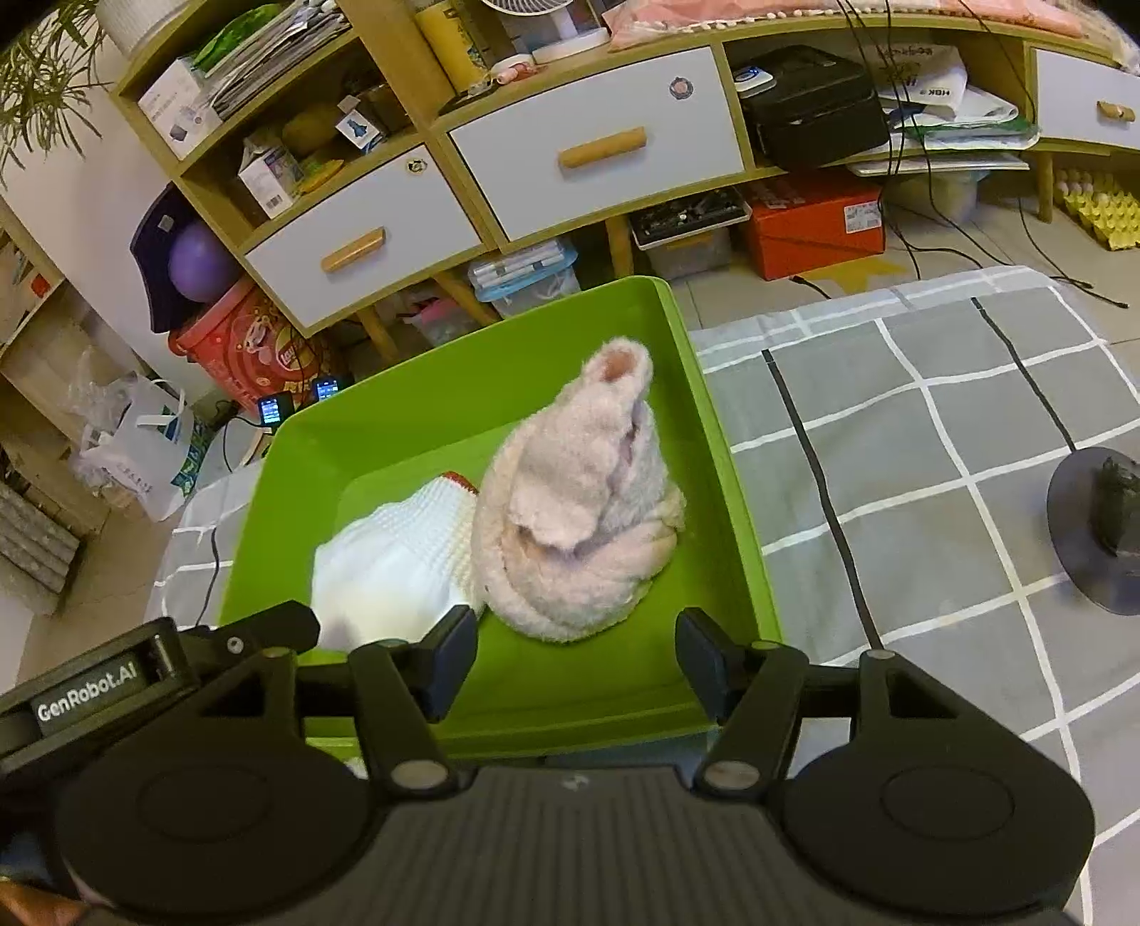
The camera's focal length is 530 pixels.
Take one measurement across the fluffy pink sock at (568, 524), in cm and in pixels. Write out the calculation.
Physical size ≈ 9.4 cm
Endpoints: (498, 615), (653, 415)
Size in pixels = √((653 - 498)² + (615 - 415)²) = 253 px
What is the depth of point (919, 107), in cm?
49.8
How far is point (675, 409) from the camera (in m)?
0.266
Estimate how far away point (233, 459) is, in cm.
109.8
